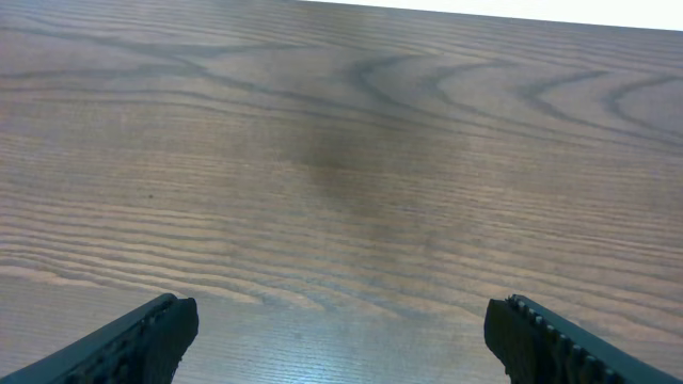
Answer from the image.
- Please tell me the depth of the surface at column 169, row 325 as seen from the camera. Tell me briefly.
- It's 9.4cm away.
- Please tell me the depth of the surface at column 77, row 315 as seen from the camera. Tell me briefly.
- It's roughly 32.6cm from the lens.
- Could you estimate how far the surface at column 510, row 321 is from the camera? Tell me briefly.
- 9.6cm or so.
